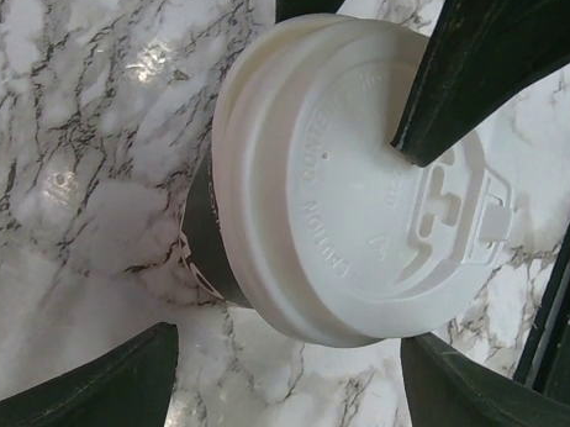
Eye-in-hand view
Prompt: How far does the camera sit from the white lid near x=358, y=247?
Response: Around 12 centimetres

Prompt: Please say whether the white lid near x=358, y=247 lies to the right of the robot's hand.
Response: Yes

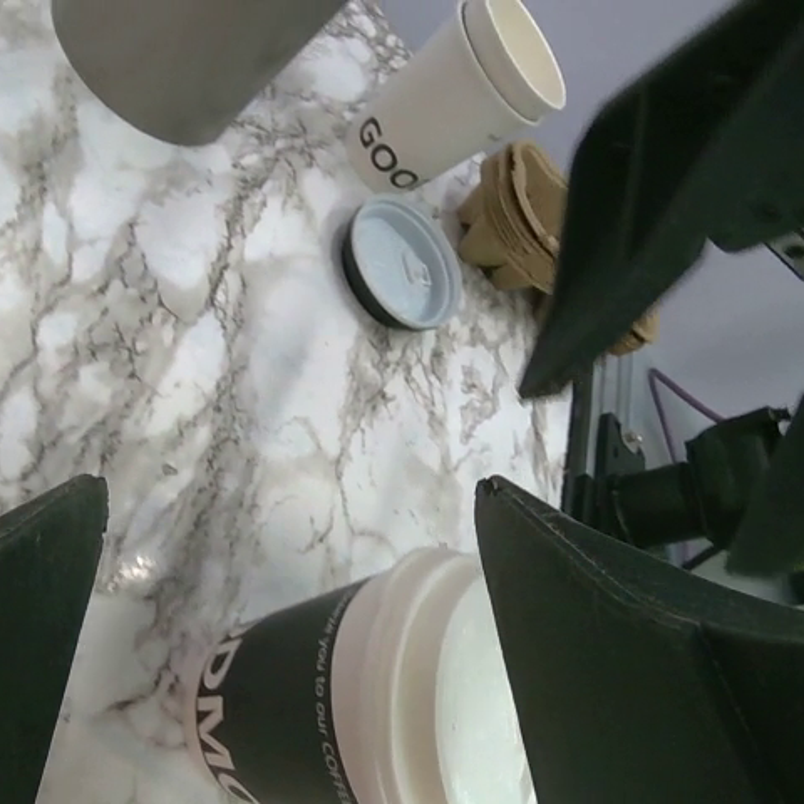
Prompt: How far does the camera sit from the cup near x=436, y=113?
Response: Around 40 centimetres

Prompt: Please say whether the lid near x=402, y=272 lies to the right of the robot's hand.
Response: Yes

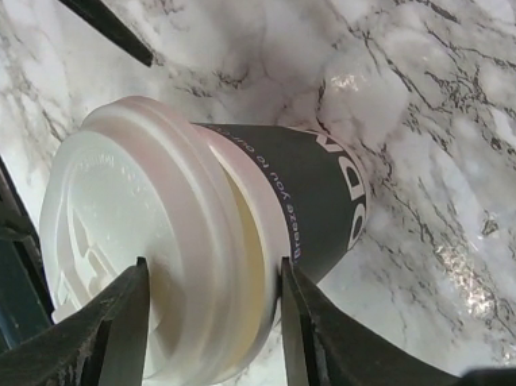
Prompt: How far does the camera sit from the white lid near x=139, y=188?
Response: Around 14 centimetres

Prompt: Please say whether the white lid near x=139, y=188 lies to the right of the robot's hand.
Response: No

